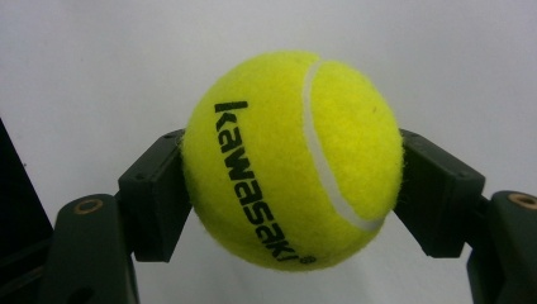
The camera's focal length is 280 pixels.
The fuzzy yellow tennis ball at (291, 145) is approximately 63 millimeters in width.
